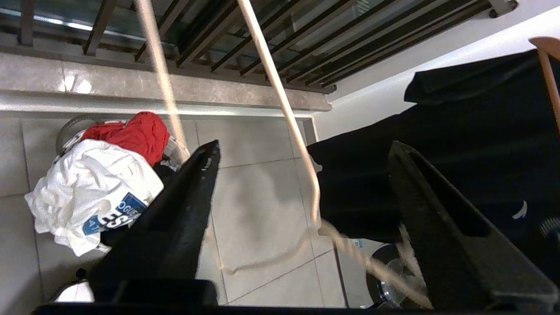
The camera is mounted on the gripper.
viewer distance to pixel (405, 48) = 118.7 centimeters
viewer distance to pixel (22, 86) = 71.4 centimeters
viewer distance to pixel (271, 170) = 161.0 centimeters
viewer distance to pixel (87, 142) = 69.2 centimeters
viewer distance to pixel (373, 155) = 82.5 centimeters
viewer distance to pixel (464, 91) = 63.0 centimeters
